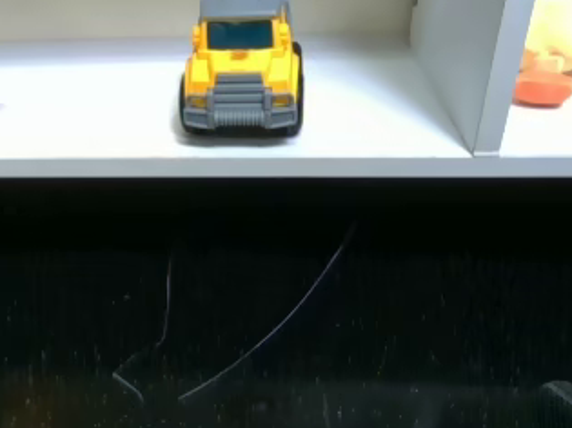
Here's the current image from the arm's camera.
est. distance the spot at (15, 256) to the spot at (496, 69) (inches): 12
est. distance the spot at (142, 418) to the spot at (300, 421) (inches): 3
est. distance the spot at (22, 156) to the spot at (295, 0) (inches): 10
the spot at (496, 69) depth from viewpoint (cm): 28
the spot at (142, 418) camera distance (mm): 268
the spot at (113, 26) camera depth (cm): 45
